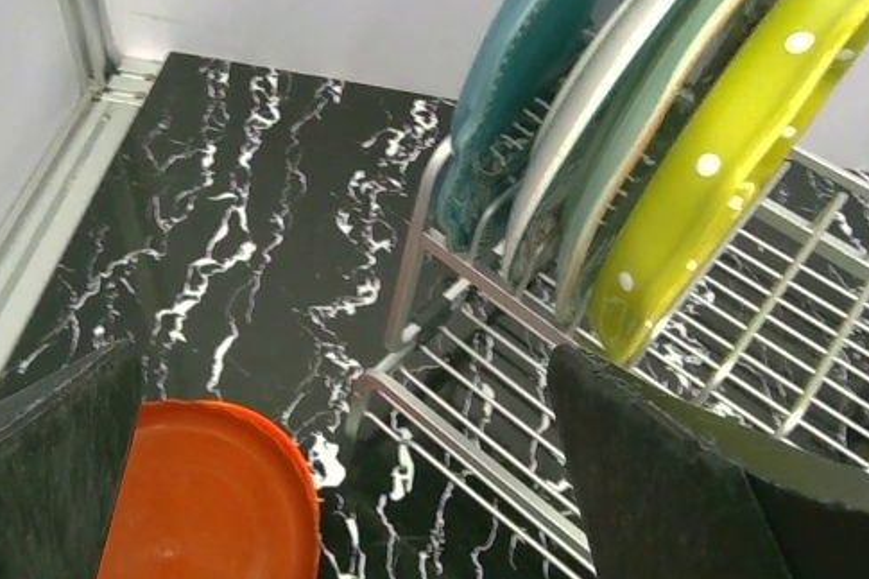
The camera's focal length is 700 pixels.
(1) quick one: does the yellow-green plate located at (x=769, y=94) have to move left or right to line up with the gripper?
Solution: Left.
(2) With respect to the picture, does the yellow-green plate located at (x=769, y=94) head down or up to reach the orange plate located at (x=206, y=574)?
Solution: Down.
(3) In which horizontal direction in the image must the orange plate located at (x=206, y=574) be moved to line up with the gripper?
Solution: Right.
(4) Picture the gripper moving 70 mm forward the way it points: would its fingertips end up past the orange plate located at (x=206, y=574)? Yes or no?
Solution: Yes.
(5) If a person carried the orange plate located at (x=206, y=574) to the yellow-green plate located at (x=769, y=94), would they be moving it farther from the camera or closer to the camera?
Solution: Closer.
